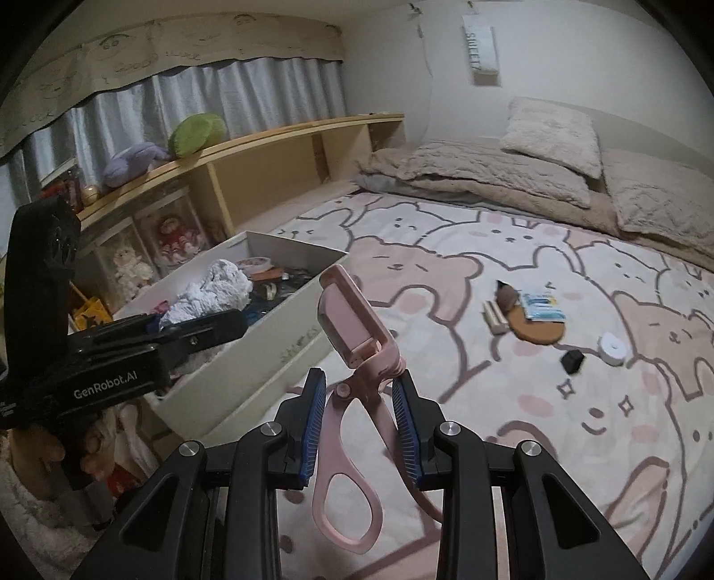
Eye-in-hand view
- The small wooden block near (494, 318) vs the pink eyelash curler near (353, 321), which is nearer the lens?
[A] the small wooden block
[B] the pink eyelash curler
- B
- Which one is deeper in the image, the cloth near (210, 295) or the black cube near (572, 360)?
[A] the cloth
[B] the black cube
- B
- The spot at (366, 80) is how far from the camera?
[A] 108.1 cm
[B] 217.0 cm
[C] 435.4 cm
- A
